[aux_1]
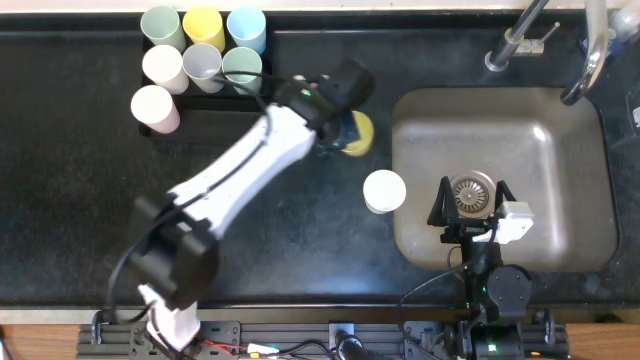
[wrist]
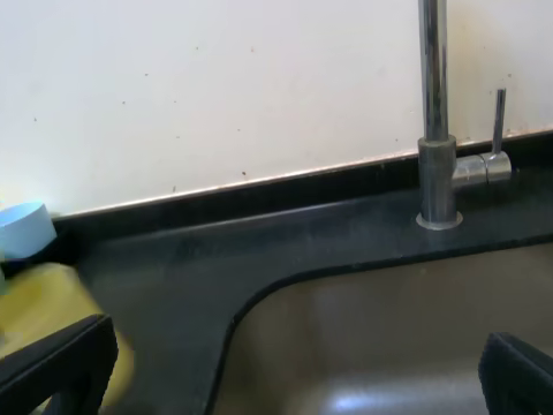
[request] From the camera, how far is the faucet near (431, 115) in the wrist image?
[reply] 0.359 m
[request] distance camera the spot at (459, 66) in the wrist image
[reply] 0.435 m
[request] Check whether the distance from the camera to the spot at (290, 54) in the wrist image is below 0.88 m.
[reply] yes
